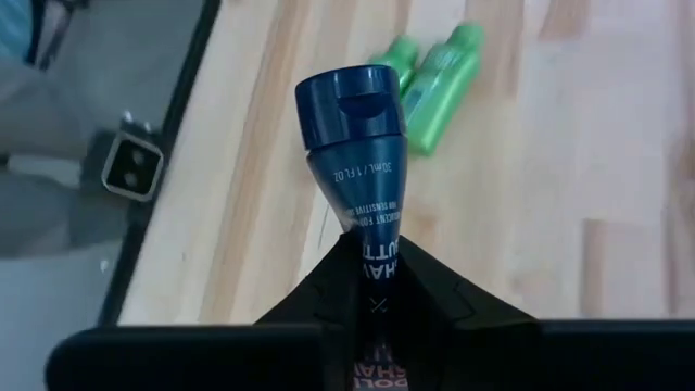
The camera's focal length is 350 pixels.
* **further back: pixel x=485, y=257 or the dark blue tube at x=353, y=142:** pixel x=485, y=257
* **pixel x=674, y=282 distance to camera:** 7.8 in
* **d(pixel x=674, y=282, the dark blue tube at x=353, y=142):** 8.8 in
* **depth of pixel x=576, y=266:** 8.3 in
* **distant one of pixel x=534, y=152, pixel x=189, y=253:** pixel x=189, y=253
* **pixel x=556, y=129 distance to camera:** 9.3 in
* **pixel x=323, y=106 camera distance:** 3.4 in
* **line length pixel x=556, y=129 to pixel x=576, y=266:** 3.6 in
